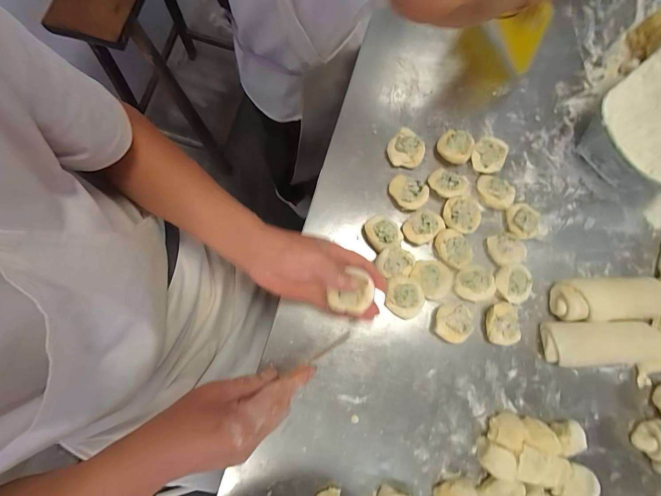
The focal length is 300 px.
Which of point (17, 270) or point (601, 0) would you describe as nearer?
point (17, 270)

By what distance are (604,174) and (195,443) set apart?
64.9cm

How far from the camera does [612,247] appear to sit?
1.491 ft

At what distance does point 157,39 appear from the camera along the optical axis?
3.460 ft

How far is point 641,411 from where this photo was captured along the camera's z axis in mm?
411

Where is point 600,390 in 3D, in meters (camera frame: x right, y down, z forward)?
(0.375, 0.198, 0.415)

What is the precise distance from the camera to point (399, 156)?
45.7cm

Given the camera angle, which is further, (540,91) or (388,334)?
(540,91)

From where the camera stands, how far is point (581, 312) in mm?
403

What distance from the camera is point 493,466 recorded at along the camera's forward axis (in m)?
0.371

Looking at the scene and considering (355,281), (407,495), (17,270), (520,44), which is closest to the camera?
(17,270)

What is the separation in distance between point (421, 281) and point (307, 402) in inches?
8.88

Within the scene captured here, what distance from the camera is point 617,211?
0.466m

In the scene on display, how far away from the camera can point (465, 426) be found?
404 mm

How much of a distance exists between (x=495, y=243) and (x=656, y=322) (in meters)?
0.231

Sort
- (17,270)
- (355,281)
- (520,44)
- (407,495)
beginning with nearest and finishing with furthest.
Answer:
(17,270)
(355,281)
(407,495)
(520,44)

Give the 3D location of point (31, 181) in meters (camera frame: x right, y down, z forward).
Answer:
(-0.208, -0.046, 0.208)

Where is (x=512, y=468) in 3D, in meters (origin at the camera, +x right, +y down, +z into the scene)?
(0.223, 0.271, 0.366)

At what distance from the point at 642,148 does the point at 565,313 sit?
10.10 inches

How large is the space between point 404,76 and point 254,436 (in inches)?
21.64

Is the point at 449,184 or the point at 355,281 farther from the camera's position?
the point at 449,184

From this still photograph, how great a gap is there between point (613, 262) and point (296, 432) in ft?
1.712

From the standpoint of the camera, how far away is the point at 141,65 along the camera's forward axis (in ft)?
2.573
